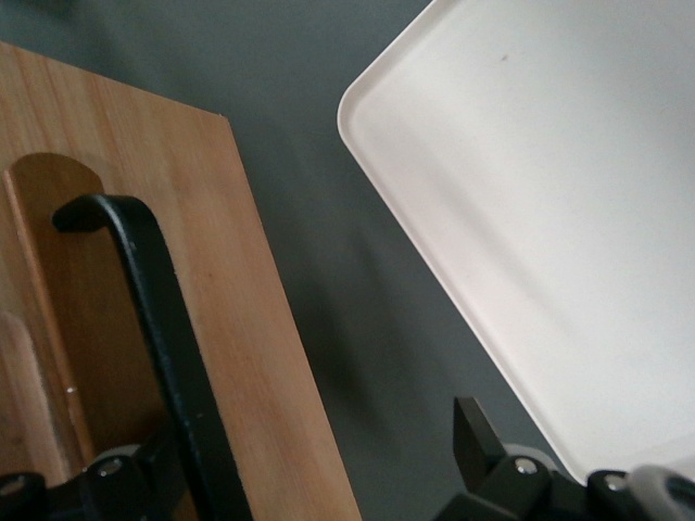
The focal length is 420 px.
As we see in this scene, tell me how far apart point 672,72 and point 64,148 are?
34.8 centimetres

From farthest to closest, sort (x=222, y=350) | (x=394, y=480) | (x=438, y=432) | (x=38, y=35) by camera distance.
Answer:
(x=38, y=35) → (x=394, y=480) → (x=438, y=432) → (x=222, y=350)

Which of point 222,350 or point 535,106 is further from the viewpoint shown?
point 535,106

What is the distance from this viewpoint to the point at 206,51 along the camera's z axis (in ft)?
1.45

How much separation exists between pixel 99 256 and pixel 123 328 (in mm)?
26

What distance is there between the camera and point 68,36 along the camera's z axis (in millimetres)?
541

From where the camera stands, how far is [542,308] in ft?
1.04

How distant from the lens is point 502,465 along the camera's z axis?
96 mm

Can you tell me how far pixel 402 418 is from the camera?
1.242ft

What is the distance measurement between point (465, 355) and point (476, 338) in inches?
0.71

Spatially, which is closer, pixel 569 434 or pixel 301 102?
pixel 569 434

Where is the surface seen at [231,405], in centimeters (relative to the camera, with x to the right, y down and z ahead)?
(-5.1, 6.1, 17.5)

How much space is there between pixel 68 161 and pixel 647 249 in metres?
0.34

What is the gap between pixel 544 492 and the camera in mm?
89

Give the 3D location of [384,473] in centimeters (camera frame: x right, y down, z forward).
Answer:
(3.0, 20.1, 39.2)

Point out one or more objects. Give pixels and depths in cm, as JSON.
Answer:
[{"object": "handle", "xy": [162, 327], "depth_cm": 11.0}]

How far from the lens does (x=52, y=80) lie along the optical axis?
166mm

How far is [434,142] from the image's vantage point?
343mm
